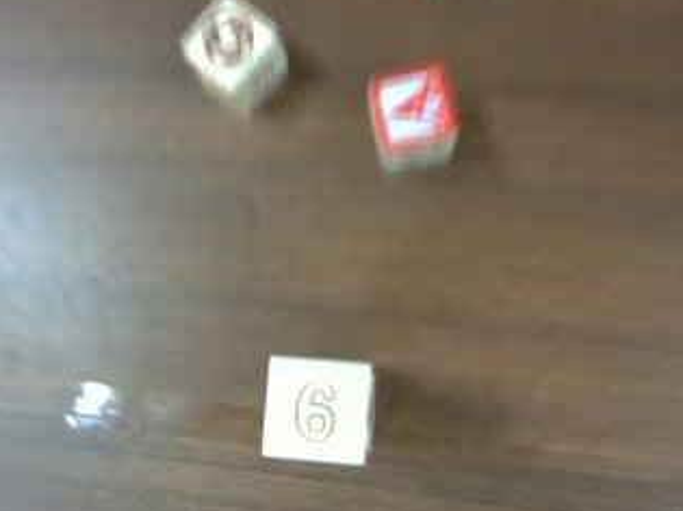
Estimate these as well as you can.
| gripper opening for the cube near column 319, row 410 | 0.031 meters |
